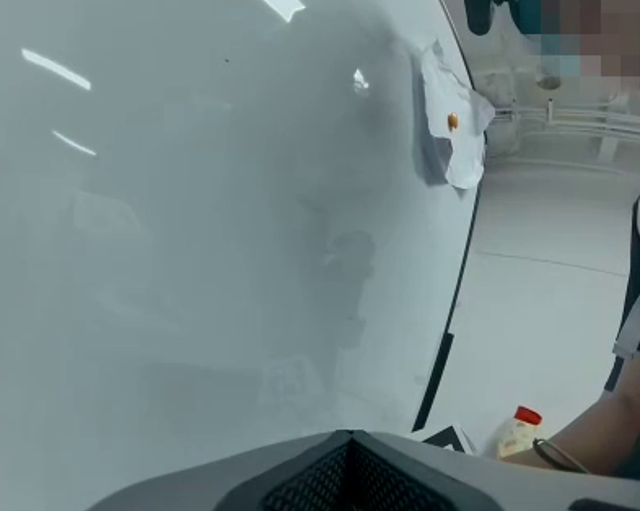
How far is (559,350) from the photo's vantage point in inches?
45.21

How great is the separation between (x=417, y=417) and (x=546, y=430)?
61.23 inches

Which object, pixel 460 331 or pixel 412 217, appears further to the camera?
pixel 460 331

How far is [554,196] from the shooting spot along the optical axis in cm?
168.3

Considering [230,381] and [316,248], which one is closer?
[230,381]

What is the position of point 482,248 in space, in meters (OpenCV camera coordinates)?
(1.431, -0.117, 1.929)

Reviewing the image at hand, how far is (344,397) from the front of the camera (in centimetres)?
23.4

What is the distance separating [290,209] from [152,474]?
19.5 centimetres

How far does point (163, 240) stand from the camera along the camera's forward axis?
117mm

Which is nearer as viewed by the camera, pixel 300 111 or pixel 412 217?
pixel 300 111

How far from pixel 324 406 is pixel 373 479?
161mm

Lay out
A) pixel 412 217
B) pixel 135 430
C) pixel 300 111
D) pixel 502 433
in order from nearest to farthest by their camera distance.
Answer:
pixel 135 430 → pixel 300 111 → pixel 412 217 → pixel 502 433

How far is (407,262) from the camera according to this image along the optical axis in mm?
311

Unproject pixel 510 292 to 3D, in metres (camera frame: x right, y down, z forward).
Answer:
(1.493, 0.229, 1.590)

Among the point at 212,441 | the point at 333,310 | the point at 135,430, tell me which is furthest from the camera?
the point at 333,310

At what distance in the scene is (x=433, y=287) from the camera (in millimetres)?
395

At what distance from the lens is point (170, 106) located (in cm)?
11.2

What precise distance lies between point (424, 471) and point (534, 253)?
90.94 inches

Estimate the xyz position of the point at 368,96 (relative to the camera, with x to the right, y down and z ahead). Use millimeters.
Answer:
(43, -155, 223)

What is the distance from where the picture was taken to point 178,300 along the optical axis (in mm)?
122

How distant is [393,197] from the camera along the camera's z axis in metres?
0.269

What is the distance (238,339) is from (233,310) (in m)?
0.020

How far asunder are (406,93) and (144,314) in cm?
33.6
